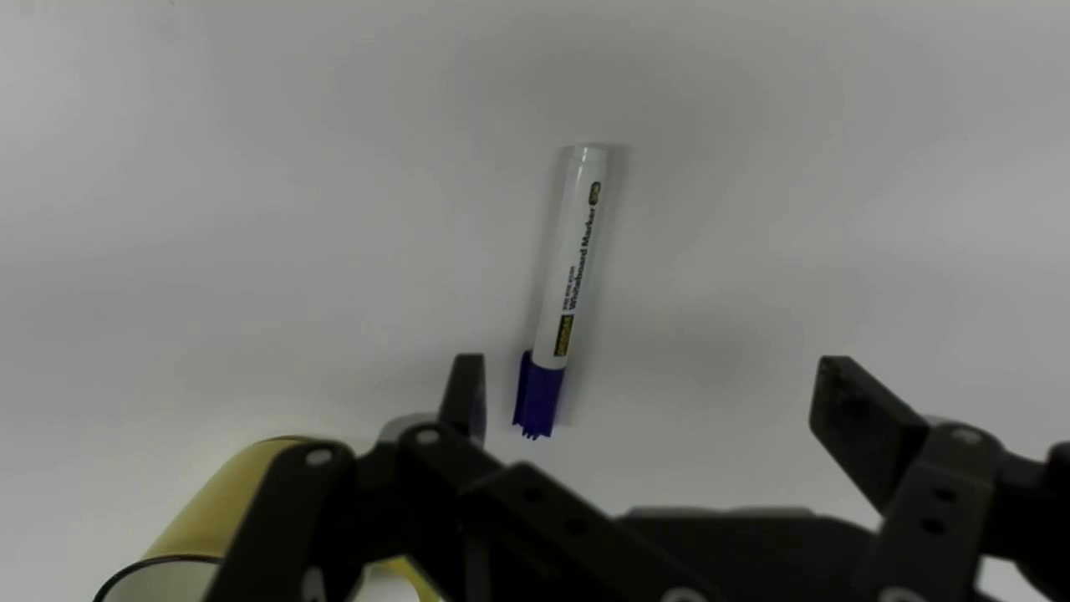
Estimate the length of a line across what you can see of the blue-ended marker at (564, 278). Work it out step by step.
True span ≈ 13.2 cm
Edge pixels: (526, 437), (596, 146)
Span in pixels = √((596 − 526)² + (437 − 146)²) = 299 px
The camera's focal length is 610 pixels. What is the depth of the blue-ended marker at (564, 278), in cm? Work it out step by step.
Depth = focal length × true span / span in pixels = 610 × 13.2 / 299 = 26.9 cm
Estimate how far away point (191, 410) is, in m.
0.292
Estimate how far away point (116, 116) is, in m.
0.242
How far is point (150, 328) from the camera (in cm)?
27.6
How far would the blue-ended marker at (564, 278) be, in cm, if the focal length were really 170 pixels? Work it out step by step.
Depth = focal length × true span / span in pixels = 170 × 13.2 / 299 = 7.5 cm
